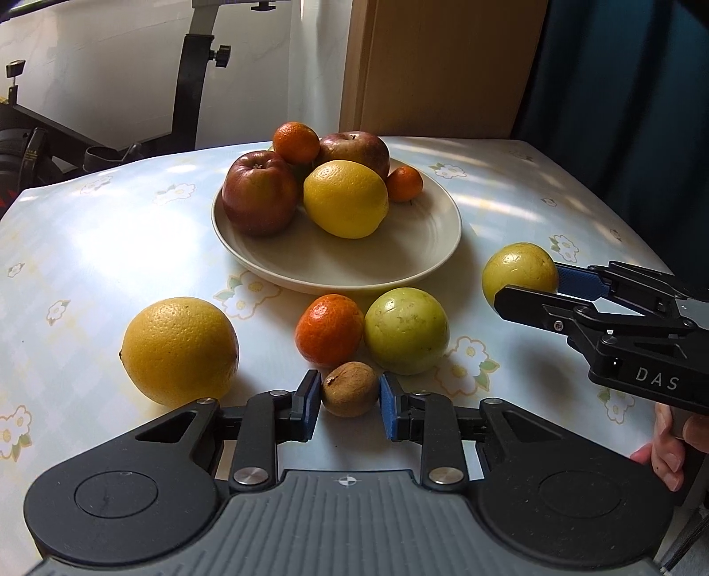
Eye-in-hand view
(1) What's the spatial distance between the spot at (533, 210) and the spot at (283, 115)?
[A] 158.1 cm
[B] 284.4 cm
[C] 87.9 cm
[D] 48.9 cm
Solution: [C] 87.9 cm
(2) Depth-wise, the spot at (533, 210) or the spot at (225, 292): which comes first?
[A] the spot at (225, 292)
[B] the spot at (533, 210)
Solution: [A] the spot at (225, 292)
(3) Between the spot at (283, 115) and the spot at (181, 171), which is nearer the lens?
[A] the spot at (283, 115)
[B] the spot at (181, 171)
Solution: [B] the spot at (181, 171)
(4) Let me know how far beyond the spot at (600, 289) the spot at (481, 88) sits along the viewing direction.
[A] 12.6 cm
[B] 27.0 cm
[C] 18.4 cm
Solution: [B] 27.0 cm
(5) What is the depth value of the spot at (283, 305)?
[A] 21.0 cm
[B] 46.1 cm
[C] 31.1 cm
Solution: [A] 21.0 cm
(6) Give the 3D distance separating the spot at (283, 305) and the spot at (181, 171).
[A] 15.4 cm
[B] 35.5 cm
[C] 10.2 cm
[D] 23.4 cm
Solution: [D] 23.4 cm
